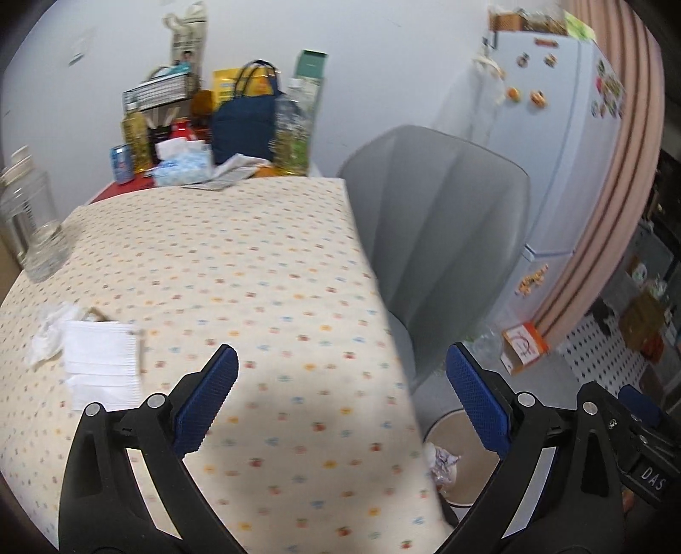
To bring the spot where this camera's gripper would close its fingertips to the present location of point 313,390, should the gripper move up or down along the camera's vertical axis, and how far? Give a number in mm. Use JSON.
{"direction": "down", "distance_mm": 63}

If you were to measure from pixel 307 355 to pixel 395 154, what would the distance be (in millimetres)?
547

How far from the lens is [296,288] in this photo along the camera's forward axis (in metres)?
0.291

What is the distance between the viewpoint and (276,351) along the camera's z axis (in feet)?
0.740

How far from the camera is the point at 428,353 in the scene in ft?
1.752

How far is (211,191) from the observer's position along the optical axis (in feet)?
1.560

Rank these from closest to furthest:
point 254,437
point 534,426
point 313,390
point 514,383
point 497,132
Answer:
point 534,426 → point 254,437 → point 313,390 → point 497,132 → point 514,383

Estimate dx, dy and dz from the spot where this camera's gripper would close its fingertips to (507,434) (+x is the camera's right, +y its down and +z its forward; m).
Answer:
(0.051, 0.014, -0.074)

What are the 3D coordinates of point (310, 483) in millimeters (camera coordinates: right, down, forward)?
(-21, 148, 139)

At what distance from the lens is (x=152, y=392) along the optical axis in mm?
167

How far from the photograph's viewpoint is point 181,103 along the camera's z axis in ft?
2.021

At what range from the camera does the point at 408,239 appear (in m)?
0.616

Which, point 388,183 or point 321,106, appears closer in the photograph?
point 388,183

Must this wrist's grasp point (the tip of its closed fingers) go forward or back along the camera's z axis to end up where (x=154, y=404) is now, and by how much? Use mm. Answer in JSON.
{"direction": "back", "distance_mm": 71}

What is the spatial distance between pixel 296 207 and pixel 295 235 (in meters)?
0.096

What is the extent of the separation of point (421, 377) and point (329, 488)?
0.447 meters

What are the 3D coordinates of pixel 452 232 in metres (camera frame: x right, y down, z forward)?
(0.239, -0.085, 0.518)

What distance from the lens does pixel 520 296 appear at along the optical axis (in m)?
0.929

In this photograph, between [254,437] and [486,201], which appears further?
[486,201]

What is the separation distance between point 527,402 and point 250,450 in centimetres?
18.0

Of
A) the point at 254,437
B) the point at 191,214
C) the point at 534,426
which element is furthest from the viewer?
the point at 191,214

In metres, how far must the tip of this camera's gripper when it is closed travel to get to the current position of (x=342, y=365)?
0.104

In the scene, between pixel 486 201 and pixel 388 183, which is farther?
pixel 388 183

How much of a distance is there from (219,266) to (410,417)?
0.274m

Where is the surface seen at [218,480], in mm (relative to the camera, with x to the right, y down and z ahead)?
(-87, 148, 128)

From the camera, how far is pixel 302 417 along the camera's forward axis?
18.1cm

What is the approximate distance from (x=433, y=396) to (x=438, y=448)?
13.95 inches
